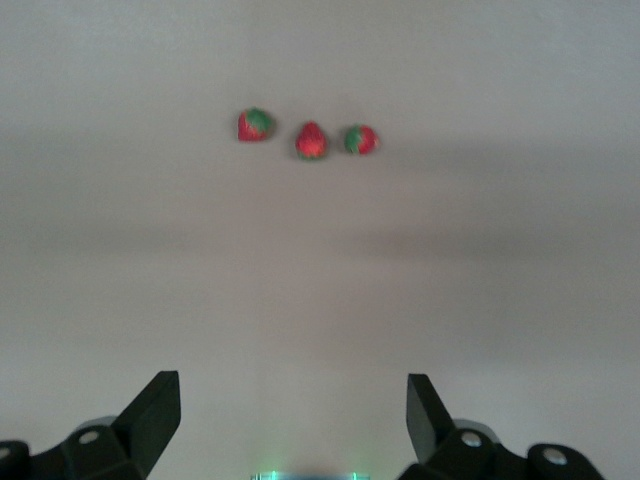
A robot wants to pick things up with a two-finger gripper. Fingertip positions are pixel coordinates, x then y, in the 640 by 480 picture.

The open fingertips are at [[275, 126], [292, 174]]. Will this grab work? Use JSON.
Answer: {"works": false, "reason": "misses"}

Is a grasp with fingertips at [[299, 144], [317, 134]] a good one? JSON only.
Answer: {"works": false, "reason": "too_narrow"}

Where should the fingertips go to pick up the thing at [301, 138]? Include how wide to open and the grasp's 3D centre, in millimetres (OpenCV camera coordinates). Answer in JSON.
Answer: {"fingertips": [[287, 143], [335, 142]], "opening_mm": 51, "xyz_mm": [-12, -104, 406]}

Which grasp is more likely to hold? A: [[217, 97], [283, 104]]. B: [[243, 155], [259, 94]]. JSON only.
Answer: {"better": "B", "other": "slips"}

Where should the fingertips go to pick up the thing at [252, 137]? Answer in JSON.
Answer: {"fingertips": [[236, 103], [272, 146]]}

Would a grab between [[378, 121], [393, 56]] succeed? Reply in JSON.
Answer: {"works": false, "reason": "misses"}

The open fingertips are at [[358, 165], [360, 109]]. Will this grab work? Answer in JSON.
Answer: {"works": true}

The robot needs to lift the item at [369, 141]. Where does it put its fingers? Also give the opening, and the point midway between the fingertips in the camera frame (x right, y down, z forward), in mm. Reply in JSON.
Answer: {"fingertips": [[360, 161], [361, 114]], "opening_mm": 48, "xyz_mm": [40, -108, 407]}

